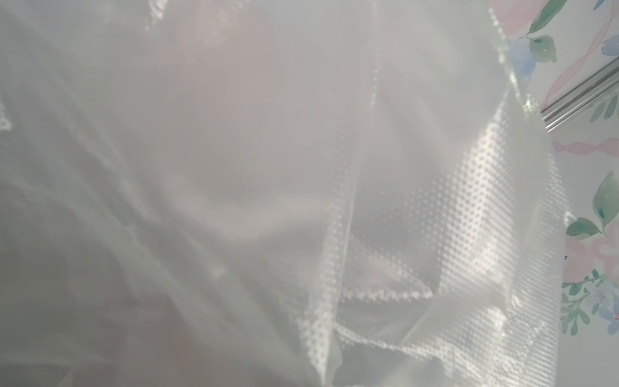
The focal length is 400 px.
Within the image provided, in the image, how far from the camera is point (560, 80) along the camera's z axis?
769 mm

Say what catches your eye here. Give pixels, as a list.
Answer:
- clear plastic carrier bag [194, 128]

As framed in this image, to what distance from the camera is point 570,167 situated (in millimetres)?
778

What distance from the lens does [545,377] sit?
0.168 meters

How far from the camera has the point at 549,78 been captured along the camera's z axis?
0.755m

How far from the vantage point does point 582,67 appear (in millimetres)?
757

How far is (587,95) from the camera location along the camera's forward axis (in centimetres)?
78.5
